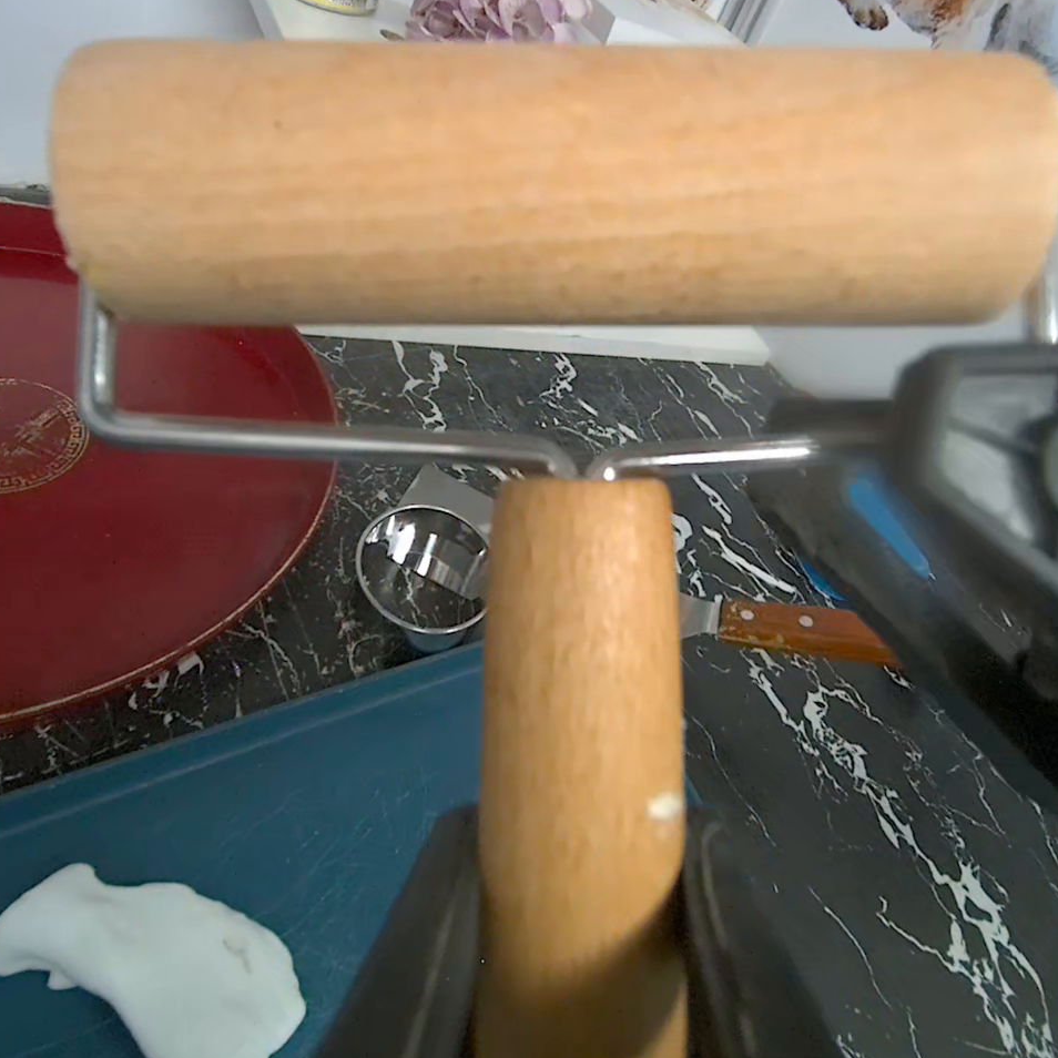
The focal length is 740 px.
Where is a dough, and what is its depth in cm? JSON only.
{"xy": [161, 950], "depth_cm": 23.6}
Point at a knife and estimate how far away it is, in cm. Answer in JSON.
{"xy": [826, 631], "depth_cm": 38.2}
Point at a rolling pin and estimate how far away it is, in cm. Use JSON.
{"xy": [427, 183], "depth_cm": 7.7}
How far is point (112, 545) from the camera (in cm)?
33.7
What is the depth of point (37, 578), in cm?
31.5
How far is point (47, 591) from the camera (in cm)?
31.2
